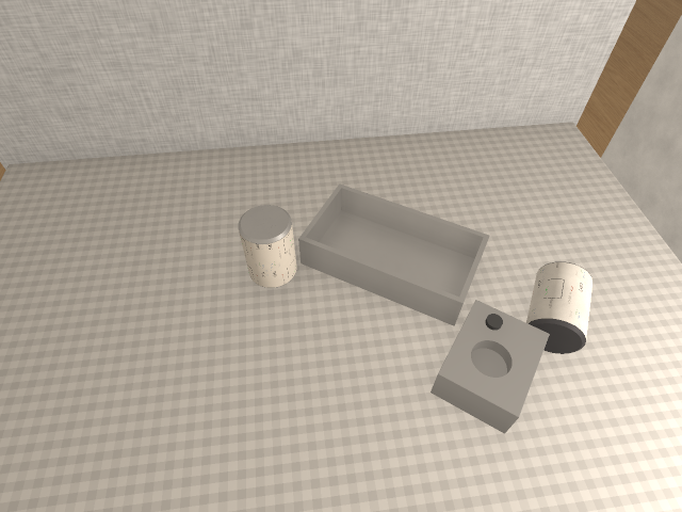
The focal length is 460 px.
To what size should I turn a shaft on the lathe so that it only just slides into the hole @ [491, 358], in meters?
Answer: 0.05
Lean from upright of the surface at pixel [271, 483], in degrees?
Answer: 90
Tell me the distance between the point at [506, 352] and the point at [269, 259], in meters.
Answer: 0.33
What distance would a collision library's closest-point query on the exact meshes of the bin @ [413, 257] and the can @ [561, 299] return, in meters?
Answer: 0.08
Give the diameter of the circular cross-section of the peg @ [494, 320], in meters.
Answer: 0.02
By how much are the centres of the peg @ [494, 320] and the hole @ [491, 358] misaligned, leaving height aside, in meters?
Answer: 0.05
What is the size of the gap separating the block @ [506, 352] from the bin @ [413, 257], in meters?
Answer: 0.01
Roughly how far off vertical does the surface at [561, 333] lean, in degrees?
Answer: 0
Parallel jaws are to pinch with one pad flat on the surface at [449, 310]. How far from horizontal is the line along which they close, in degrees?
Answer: 0
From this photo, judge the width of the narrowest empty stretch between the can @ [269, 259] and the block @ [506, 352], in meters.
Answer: 0.26
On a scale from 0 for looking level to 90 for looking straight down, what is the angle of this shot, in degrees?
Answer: 51
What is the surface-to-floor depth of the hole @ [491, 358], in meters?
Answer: 0.02
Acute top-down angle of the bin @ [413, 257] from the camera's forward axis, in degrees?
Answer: 64
